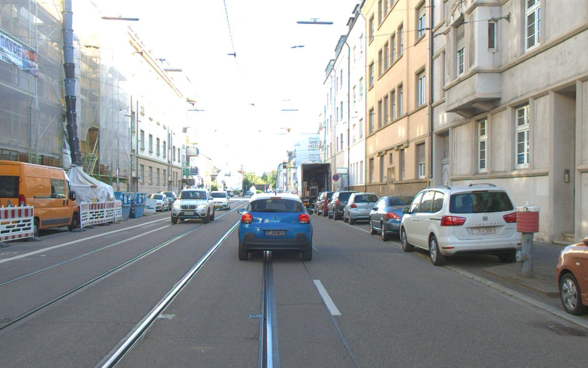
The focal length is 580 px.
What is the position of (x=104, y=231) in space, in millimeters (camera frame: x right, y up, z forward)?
(-7388, -1784, 22376)

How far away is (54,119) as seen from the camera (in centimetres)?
2780

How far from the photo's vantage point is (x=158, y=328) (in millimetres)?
6635

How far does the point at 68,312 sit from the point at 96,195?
2006 centimetres

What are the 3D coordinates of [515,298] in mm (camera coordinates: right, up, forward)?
(3533, -1735, 9229)

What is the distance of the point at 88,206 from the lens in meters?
24.7

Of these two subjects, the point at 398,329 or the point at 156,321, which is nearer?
the point at 398,329

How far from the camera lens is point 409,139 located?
31619 mm

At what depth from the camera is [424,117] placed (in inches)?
1123

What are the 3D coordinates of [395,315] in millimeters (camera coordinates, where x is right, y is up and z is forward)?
(1314, -1626, 7474)

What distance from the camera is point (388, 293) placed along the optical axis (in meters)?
9.15

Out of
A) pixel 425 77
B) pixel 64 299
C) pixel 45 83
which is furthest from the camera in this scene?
pixel 45 83

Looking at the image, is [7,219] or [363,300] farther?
[7,219]

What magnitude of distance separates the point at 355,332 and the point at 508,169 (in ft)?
45.1

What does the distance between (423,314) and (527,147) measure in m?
11.8

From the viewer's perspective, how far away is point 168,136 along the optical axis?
71110 mm

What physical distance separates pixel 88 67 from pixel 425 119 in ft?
65.7

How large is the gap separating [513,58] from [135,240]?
13.2 metres

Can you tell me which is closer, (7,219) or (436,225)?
(436,225)

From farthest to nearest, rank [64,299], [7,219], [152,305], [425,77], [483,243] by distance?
[425,77]
[7,219]
[483,243]
[64,299]
[152,305]

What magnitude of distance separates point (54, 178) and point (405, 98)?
19.1 m

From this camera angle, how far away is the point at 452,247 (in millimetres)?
12461

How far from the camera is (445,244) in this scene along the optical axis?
1260 cm
